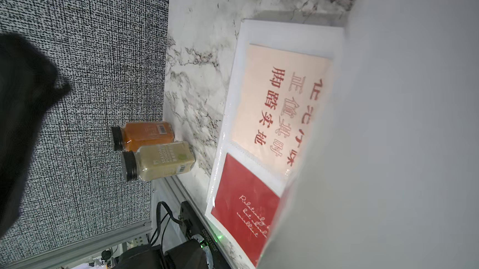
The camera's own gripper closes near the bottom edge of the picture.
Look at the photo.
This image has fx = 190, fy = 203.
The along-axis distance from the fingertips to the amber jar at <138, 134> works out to twenty-seven centimetres.
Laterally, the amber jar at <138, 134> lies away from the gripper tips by nineteen centimetres left.
